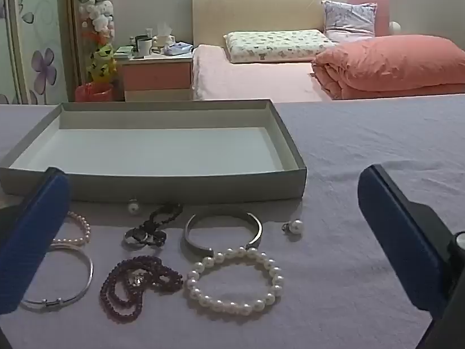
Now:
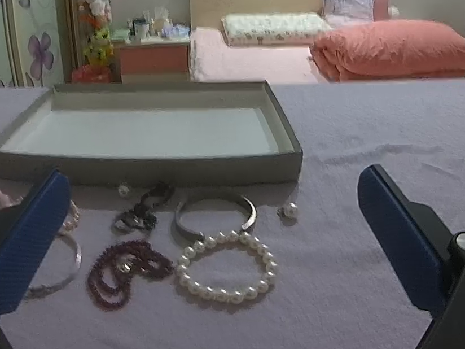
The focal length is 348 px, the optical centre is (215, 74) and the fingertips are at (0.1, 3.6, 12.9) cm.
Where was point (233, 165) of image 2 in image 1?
[239, 182]
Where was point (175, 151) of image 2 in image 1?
[182, 169]
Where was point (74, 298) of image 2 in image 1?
[87, 311]
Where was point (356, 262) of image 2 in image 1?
[358, 274]
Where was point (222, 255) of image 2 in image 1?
[230, 269]
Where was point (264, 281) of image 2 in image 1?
[271, 293]
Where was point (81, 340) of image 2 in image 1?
out of view
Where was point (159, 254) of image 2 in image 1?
[169, 269]
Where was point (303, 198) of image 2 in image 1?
[307, 214]
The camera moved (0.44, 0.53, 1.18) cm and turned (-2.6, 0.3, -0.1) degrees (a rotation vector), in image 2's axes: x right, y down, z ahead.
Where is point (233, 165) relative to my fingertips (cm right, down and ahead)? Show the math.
Same point in image 1: (239, 182)
Lens distortion: small
With the camera's turn undone = (239, 182) rotated by (2.6, -0.3, 0.1) degrees = (237, 165)
Shift in x = 237 - 233 = 4 px, too small to triangulate
Depth by eye ≈ 30.9 cm
Right of the camera = (x - centre x) × depth / focal length = (233 - 215) × 30.9 / 348 = 1.6 cm
Down from the camera = (y - centre y) × depth / focal length = (165 - 74) × 30.9 / 348 = 8.1 cm
From the fingertips = (right, down, depth) - fingertips = (1.6, 8.1, 30.9) - (0.1, 3.6, 12.9) = (1.5, 4.5, 18.0) cm
If I closed now, would that point be between the fingertips? no
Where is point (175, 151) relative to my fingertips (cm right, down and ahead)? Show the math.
Same point in image 1: (182, 169)
Lens distortion: small
With the camera's turn undone = (182, 169) rotated by (2.6, -0.3, 0.1) degrees = (180, 152)
Shift in x = 180 - 175 = 5 px, too small to triangulate
Depth by eye ≈ 38.1 cm
Right of the camera ≈ -4.5 cm
Down from the camera ≈ 8.6 cm
From the fingertips = (right, down, depth) - fingertips = (-4.5, 8.6, 38.1) - (0.1, 3.6, 12.9) = (-4.6, 5.0, 25.2) cm
If I closed now, would that point be between the fingertips? no
